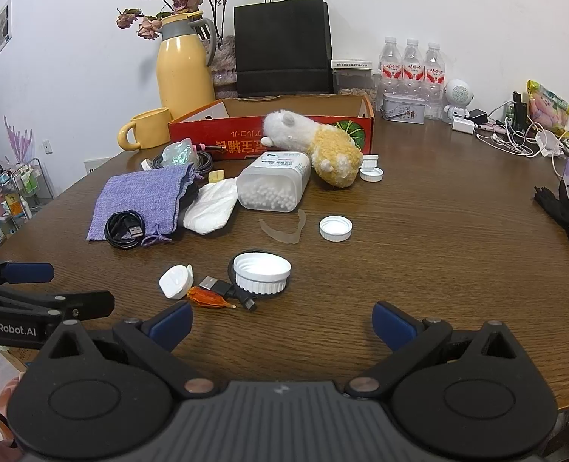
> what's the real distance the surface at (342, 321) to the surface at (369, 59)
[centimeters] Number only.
75.2
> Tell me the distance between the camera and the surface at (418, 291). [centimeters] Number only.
19.5
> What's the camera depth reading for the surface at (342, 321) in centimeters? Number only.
18.1
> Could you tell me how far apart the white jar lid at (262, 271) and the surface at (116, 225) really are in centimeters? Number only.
18.2
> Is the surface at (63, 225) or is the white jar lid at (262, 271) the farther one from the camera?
surface at (63, 225)
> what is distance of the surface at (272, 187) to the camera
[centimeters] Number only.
28.5
